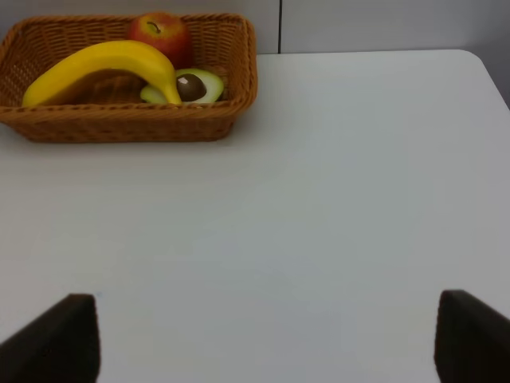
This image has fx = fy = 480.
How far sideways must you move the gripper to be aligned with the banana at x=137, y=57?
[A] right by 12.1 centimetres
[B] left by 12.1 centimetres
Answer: [B] left by 12.1 centimetres
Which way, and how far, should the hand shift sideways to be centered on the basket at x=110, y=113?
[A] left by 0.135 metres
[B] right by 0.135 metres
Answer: [A] left by 0.135 metres
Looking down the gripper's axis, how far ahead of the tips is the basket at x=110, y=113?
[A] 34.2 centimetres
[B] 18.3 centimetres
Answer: [A] 34.2 centimetres
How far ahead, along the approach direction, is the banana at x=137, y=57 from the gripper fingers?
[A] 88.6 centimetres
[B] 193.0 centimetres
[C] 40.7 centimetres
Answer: [C] 40.7 centimetres
